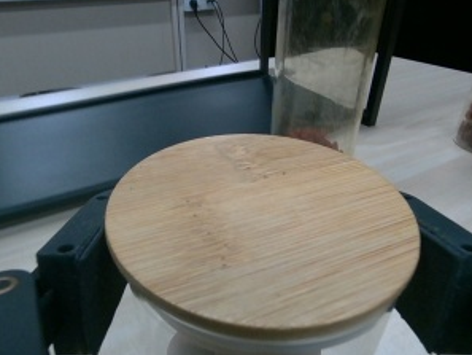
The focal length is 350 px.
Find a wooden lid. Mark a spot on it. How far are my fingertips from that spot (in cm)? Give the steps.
Where the fingertips would meet: at (251, 206), depth ≈ 11.4 cm
Wooden lid: at (263, 233), depth ≈ 6.0 cm
Forward = object depth − fingertip depth = 6.0 − 11.4 = -5.4 cm
Right of the fingertips ≈ -0.2 cm
Down from the fingertips ≈ 0.1 cm
Straight-line distance = √(forward² + right² + down²) = √((-5.4)² + (-0.2)² + 0.1²) = 5.4 cm
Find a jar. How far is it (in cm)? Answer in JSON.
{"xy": [328, 19], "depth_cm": 20.0}
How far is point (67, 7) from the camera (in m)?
1.43
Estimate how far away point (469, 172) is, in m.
0.29
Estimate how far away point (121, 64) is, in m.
1.64
